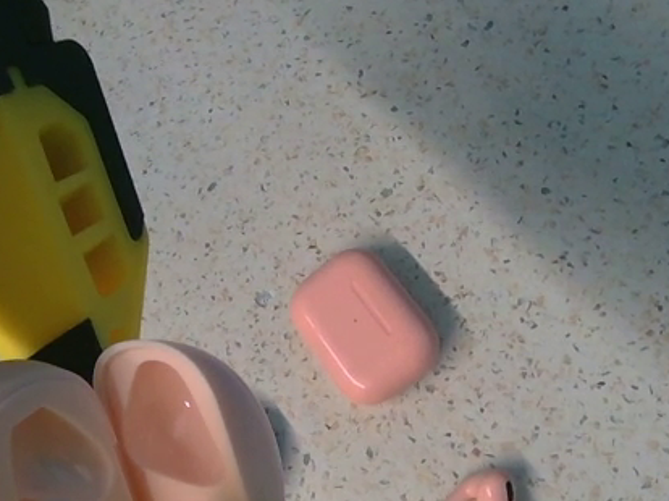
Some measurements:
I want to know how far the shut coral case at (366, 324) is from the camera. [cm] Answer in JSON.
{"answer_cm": 24}

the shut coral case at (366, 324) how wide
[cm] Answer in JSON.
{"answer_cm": 6}

